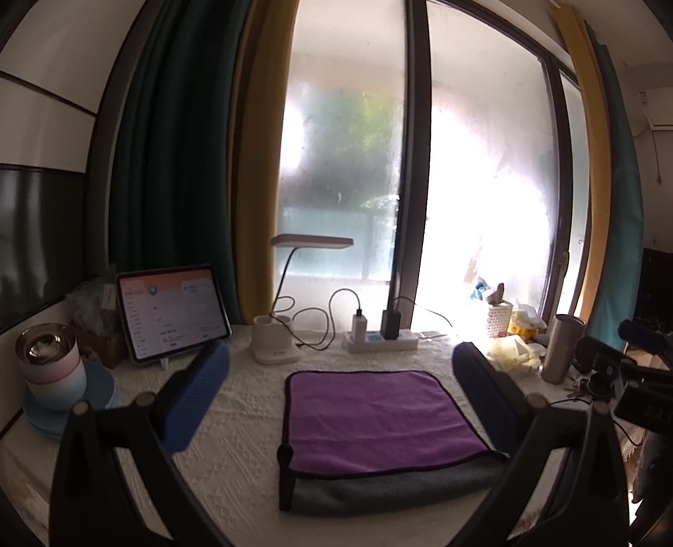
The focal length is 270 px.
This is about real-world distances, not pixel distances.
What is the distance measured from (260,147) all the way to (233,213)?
16.4 cm

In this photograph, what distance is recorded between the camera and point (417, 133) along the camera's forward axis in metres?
0.714

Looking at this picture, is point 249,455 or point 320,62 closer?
point 249,455

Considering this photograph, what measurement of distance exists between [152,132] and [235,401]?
61.7 cm

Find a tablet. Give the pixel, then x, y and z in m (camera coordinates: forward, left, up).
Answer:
(172, 313), at (0.469, 0.335, -0.083)

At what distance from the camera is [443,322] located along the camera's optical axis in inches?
33.77

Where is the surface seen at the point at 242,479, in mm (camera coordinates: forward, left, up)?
(233, 112, -245)

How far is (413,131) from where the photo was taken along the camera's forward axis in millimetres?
711

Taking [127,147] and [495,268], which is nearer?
[127,147]

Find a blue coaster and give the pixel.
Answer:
[100,388]

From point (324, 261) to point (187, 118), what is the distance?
0.557 m

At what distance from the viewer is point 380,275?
0.844 m

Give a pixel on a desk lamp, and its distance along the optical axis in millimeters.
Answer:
[275,335], 559 millimeters

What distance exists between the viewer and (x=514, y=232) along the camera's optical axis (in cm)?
87.9

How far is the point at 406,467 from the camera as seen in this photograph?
0.896 feet

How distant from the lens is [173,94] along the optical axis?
44.3cm

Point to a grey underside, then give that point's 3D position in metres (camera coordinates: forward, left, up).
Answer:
(384, 490), at (0.227, -0.054, -0.247)

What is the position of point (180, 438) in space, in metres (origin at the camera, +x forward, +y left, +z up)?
(0.065, 0.052, -0.055)

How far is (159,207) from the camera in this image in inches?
20.63

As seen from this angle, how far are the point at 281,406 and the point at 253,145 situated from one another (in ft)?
1.719

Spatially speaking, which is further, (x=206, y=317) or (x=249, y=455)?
(x=206, y=317)
